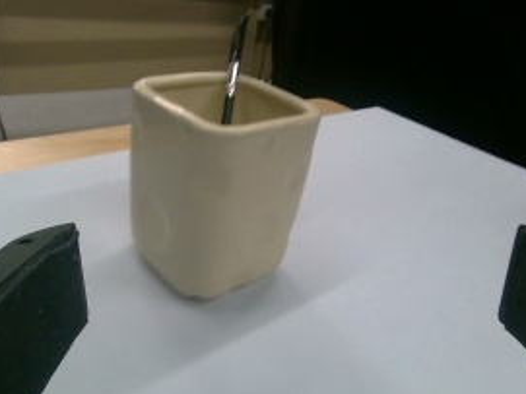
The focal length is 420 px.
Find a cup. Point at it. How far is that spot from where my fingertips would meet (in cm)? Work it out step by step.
Where the fingertips would meet: at (285, 240), depth ~ 11.2 cm
Cup: at (216, 181), depth ~ 19.6 cm
Forward = object depth - fingertip depth = 19.6 - 11.2 = 8.4 cm
Right of the fingertips ~ -2.5 cm
Down from the fingertips ~ -2.6 cm
Distance = sqrt(forward**2 + right**2 + down**2) = sqrt(8.4**2 + (-2.5)**2 + (-2.6)**2) = 9.1 cm
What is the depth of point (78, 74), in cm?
145.0
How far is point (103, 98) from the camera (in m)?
2.31
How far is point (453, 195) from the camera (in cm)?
42.3
